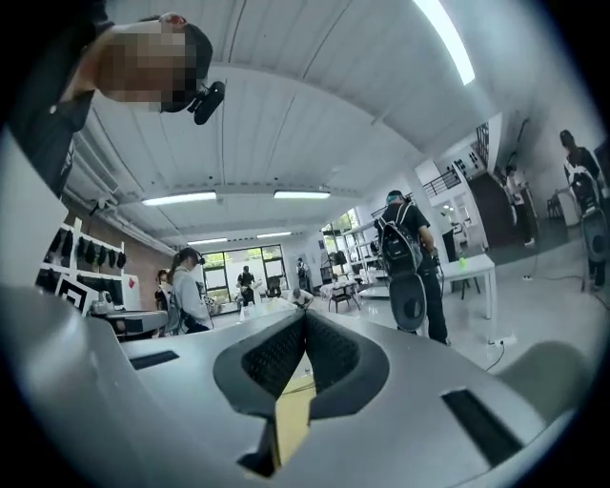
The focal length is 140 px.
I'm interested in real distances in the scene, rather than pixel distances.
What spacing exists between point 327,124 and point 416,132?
66.70 inches

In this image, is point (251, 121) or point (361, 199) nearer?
point (251, 121)

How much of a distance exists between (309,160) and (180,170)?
6.777ft

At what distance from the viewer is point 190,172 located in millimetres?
1752

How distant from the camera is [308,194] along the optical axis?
8.890 ft

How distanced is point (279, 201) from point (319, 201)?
45.03 inches

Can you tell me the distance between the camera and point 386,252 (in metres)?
1.15

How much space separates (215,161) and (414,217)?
2547 mm

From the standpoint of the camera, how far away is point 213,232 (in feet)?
12.18

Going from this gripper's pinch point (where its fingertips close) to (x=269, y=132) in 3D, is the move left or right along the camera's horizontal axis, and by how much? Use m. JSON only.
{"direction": "left", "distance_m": 0.451}

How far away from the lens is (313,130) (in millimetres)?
1673

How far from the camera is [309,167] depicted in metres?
2.44

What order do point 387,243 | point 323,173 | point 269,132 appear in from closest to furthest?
1. point 387,243
2. point 269,132
3. point 323,173

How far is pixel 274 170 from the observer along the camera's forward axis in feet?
7.60

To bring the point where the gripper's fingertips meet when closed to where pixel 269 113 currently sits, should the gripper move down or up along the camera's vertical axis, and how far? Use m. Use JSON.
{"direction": "up", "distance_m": 1.525}

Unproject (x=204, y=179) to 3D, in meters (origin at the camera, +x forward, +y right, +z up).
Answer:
(2.017, -1.677, 1.026)

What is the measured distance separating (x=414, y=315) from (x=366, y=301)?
2.55 metres

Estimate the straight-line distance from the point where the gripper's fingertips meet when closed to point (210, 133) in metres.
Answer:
2.15

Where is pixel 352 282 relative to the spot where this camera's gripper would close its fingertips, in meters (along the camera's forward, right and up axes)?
(2.795, 1.014, -0.833)

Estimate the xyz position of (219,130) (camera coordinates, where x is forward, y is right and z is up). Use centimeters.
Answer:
(130.9, -100.9, 131.8)

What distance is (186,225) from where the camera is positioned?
3237 mm

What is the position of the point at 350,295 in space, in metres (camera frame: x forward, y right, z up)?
(3.125, 1.055, -1.277)

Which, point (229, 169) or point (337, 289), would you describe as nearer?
point (229, 169)

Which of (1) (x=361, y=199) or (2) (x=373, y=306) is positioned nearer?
(2) (x=373, y=306)

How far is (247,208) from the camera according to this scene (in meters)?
3.33

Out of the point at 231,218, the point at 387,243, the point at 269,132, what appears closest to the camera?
the point at 387,243

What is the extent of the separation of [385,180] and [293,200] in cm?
232.8
